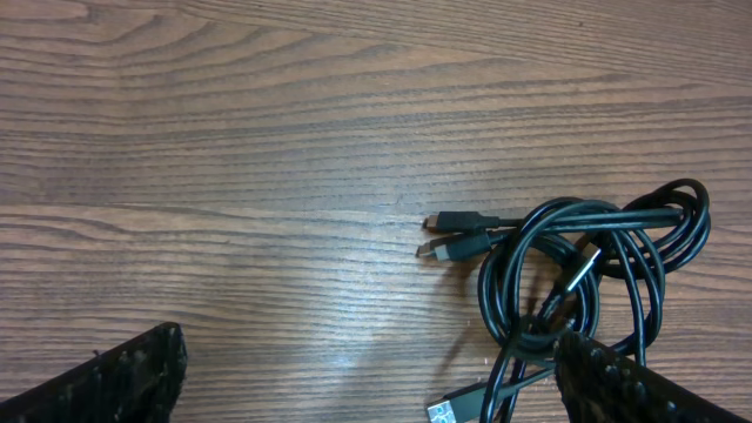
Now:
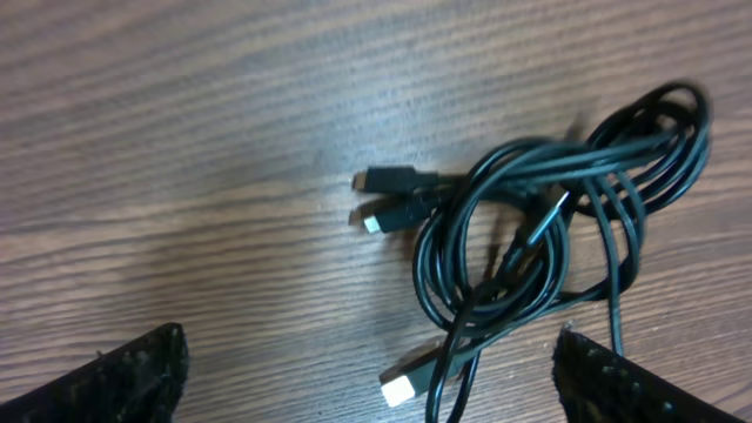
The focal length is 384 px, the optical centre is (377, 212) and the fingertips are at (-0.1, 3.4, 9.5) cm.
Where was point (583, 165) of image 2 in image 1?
[616, 220]
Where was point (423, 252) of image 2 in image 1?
[486, 279]
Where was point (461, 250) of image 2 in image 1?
[516, 283]
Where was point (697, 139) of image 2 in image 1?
[700, 216]
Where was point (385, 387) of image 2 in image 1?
[430, 409]
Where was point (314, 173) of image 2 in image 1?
[394, 211]
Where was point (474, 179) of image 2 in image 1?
[531, 220]
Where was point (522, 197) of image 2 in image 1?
[561, 253]
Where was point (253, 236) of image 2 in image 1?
[338, 251]
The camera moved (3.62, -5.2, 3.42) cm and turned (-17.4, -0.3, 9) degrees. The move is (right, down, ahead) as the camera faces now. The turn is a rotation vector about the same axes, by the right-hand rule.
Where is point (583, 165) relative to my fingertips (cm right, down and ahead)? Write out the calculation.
Match in image 1: (616, 220)
Lens distortion: small
Corrected for the turn = (616, 220) rotated by (17.4, 0.3, -9) degrees = (621, 60)
Parallax in y = 60 - 165 = -105 px
Pixels from centre = 60 - 212 = -152 px
Depth = (focal length · move down - pixels from centre · move ahead) / parallax = (384 · (-5.2) - (-152) · 3.42) / (-105) = (-1996.8 - (-519.84)) / (-105) = -1476.96 / (-105) = 14.1 cm
Right of the camera = (x - centre x) · depth / focal length = (583 - 377) · 14.1 / 384 = 7.6 cm
Down from the camera = (y - centre y) · depth / focal length = (165 - 212) · 14.1 / 384 = -1.7 cm
Offset = (right, down, depth) - fingertips = (7.6, -1.7, 14.1) - (-0.1, 3.4, 9.5) = (7.7, -5.1, 4.6) cm
Between the fingers? no
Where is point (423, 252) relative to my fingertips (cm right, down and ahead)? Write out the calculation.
Match in image 1: (486, 279)
Lens distortion: small
Corrected for the turn = (486, 279) rotated by (17.4, 0.3, -9) degrees = (488, 144)
Parallax in y = 144 - 252 = -108 px
Pixels from centre = 144 - 212 = -68 px
Depth = (focal length · move down - pixels from centre · move ahead) / parallax = (384 · (-5.2) - (-68) · 3.42) / (-108) = (-1996.8 - (-232.56)) / (-108) = -1764.24 / (-108) = 16.3 cm
Right of the camera = (x - centre x) · depth / focal length = (423 - 377) · 16.3 / 384 = 2.0 cm
Down from the camera = (y - centre y) · depth / focal length = (252 - 212) · 16.3 / 384 = 1.7 cm
Offset = (right, down, depth) - fingertips = (2.0, 1.7, 16.3) - (-0.1, 3.4, 9.5) = (2.1, -1.7, 6.8) cm
Between the fingers? no
